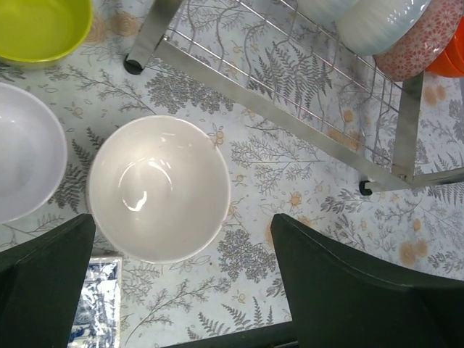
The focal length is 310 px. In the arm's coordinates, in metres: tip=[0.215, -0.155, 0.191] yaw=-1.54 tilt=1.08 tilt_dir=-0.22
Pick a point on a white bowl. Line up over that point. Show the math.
White bowl: pixel (159, 181)
Going straight down, the gripper lands at: (120, 219)
Offset right in the image: about 0.041 m
Offset up in the image: about 0.039 m
Image right, in the arm's axes = (cos(yaw), sin(yaw)) = (cos(-1.54), sin(-1.54)) = (0.031, -1.000)
Image up, in the arm's axes = (-sin(yaw), cos(yaw)) = (1.000, 0.031)
Move = offset right * image right + offset up * image up = 0.041 * (0.031, -1.000) + 0.039 * (1.000, 0.031) = (0.040, -0.040) m
New position = tip + move = (0.215, -0.155) + (0.040, -0.040) = (0.255, -0.195) m
Distance to move = sqrt(0.040^2 + (-0.040)^2) = 0.057 m
Lined up already (within 0.02 m)? 0.057 >= 0.02, so no
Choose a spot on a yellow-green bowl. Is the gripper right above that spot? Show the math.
Yellow-green bowl: pixel (30, 32)
Going straight down, the gripper lands at: (120, 219)
Offset right in the image: about -0.085 m
Offset up in the image: about 0.178 m
Image right, in the arm's axes = (cos(yaw), sin(yaw)) = (cos(-1.54), sin(-1.54)) = (0.031, -1.000)
Image up, in the arm's axes = (-sin(yaw), cos(yaw)) = (1.000, 0.031)
Move = offset right * image right + offset up * image up = -0.085 * (0.031, -1.000) + 0.178 * (1.000, 0.031) = (0.175, 0.091) m
New position = tip + move = (0.215, -0.155) + (0.175, 0.091) = (0.390, -0.064) m
Distance to move = sqrt(0.175^2 + 0.091^2) = 0.197 m
Lined up (within 0.02 m)? 0.197 >= 0.02, so no
